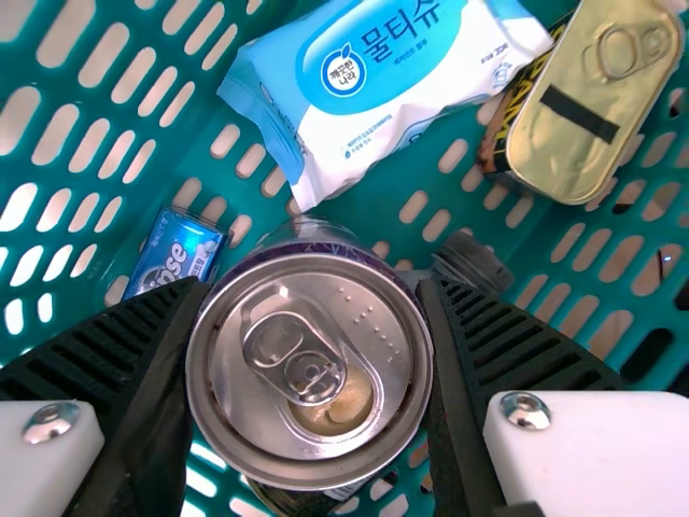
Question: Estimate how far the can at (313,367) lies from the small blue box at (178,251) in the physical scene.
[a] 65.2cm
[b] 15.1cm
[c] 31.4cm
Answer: [b]

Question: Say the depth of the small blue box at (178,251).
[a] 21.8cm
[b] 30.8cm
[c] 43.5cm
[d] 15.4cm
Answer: [a]

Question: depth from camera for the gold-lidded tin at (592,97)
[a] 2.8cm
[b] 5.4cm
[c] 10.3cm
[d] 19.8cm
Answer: [d]

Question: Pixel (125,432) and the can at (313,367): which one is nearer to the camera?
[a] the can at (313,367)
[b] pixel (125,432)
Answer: [b]

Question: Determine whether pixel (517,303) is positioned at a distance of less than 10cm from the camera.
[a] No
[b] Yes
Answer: [a]

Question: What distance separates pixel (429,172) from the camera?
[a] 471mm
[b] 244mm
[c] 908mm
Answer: [b]

